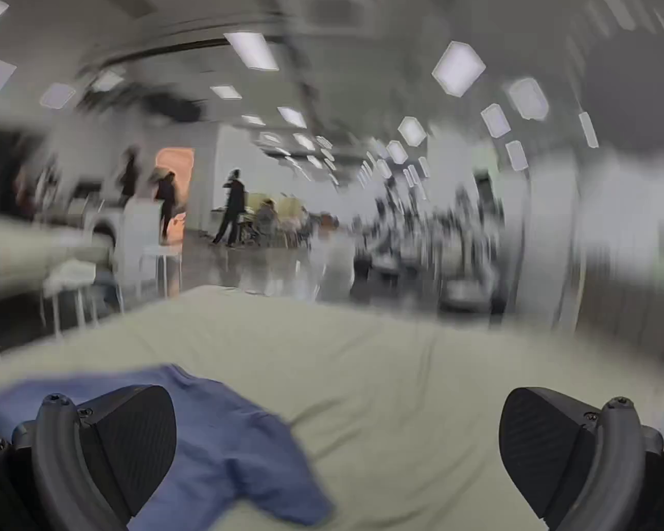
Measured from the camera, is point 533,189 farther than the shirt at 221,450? yes
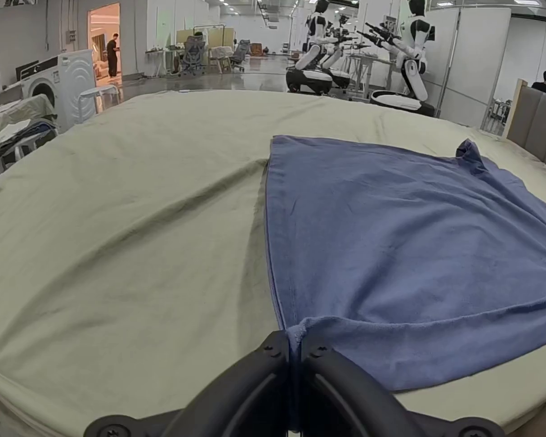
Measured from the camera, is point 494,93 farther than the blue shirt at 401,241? yes
